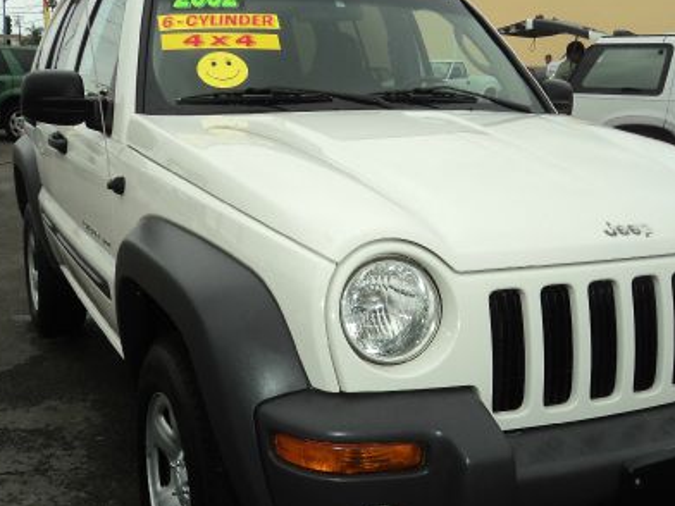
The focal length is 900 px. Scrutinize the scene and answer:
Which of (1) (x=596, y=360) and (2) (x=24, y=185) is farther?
(2) (x=24, y=185)

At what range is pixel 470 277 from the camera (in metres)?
1.91

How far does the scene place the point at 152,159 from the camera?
8.82 ft

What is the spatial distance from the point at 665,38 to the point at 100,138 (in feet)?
25.5

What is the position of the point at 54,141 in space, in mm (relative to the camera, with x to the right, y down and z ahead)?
(-1222, -479, 3906)

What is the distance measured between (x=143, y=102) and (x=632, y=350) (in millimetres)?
1742

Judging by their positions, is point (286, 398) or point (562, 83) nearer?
point (286, 398)

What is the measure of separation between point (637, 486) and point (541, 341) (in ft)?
1.22

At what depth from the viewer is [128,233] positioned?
109 inches

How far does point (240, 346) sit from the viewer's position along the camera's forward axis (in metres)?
1.88

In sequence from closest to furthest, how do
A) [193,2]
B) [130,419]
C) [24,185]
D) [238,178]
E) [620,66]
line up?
1. [238,178]
2. [193,2]
3. [130,419]
4. [24,185]
5. [620,66]

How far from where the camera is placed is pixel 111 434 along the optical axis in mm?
3661

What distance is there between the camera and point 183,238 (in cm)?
230

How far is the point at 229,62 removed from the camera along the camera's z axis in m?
3.09

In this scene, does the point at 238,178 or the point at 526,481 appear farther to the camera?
the point at 238,178

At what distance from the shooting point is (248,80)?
3.08 m

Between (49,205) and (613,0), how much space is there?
115ft

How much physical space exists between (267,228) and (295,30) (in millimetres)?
1419

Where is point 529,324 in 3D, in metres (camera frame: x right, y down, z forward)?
(0.41, 0.15, 1.93)

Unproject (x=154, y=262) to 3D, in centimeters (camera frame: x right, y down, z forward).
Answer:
(-46, 2, 227)

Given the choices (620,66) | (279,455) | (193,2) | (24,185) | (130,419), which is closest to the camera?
(279,455)

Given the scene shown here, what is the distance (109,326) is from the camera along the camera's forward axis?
10.6ft

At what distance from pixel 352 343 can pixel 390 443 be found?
218 millimetres
